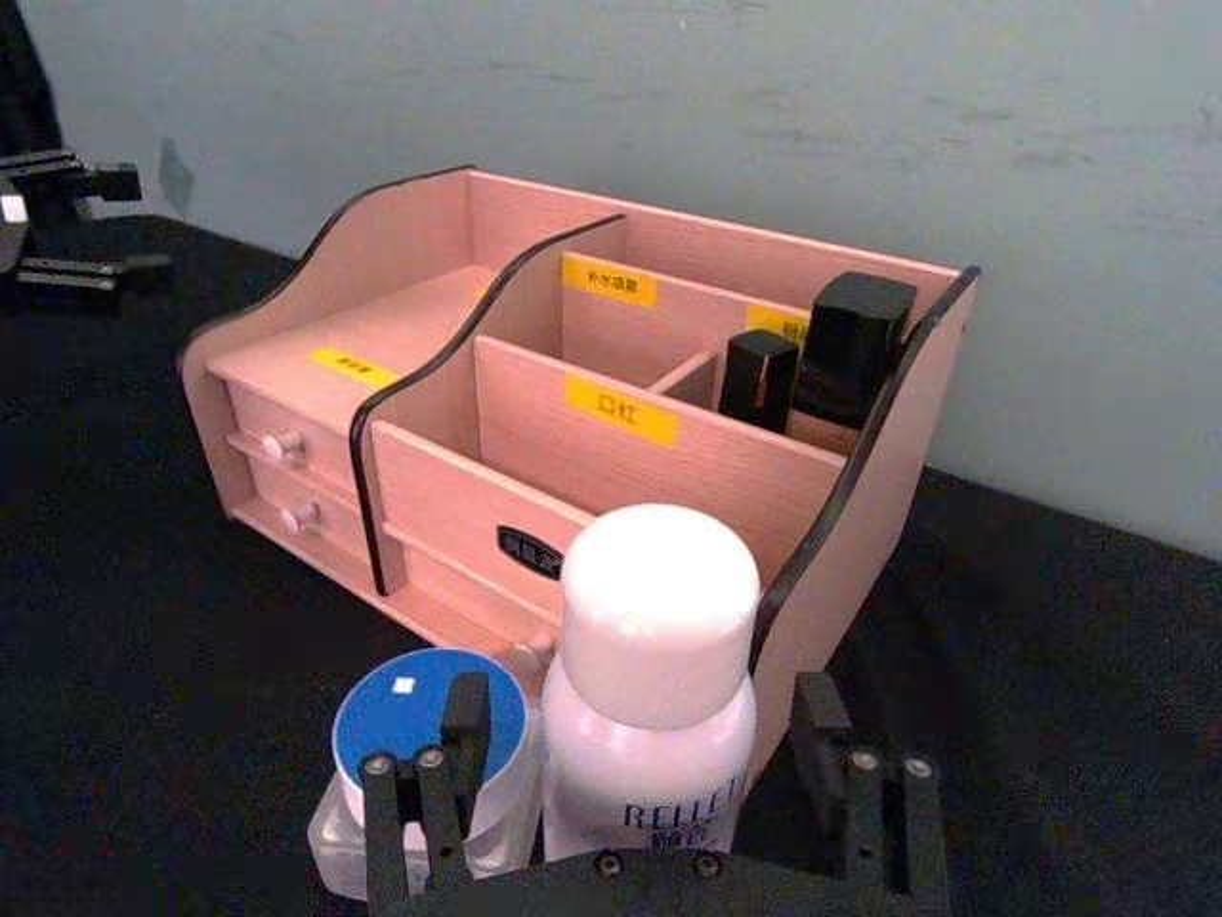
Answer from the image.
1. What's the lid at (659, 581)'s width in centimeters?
3.2 cm.
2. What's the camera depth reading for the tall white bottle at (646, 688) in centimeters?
12.6 cm.
